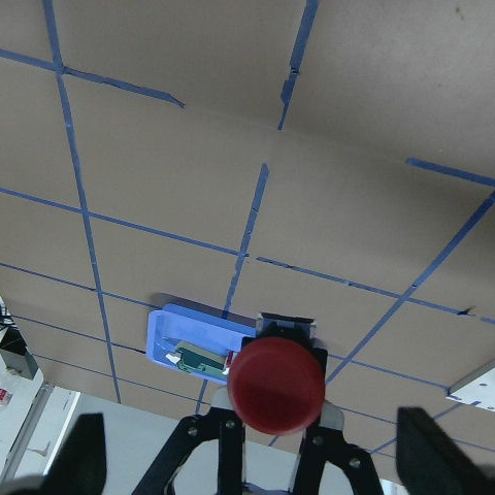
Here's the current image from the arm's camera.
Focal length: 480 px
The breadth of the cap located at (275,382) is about 0.040 m.
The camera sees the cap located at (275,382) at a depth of 0.198 m.
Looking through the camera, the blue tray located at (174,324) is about 0.924 m away.
